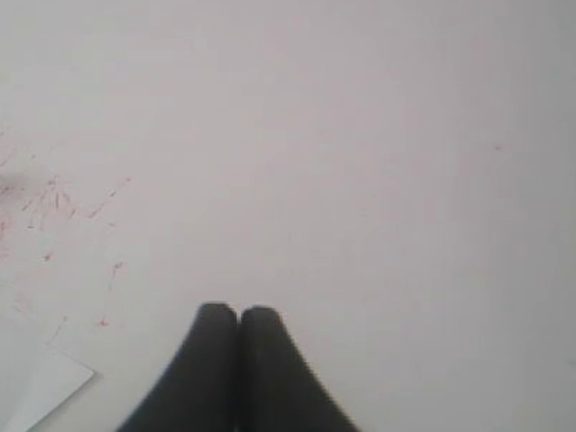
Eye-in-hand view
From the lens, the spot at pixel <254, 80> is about 18.2 inches away.
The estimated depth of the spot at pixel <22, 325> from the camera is 12.2 inches.
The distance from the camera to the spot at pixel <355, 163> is 15.3 inches.
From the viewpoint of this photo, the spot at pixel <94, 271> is 13.2 inches away.
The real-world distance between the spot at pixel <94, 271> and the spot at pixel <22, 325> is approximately 1.6 inches.
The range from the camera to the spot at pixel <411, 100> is 17.0 inches.
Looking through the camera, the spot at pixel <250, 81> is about 18.2 inches away.
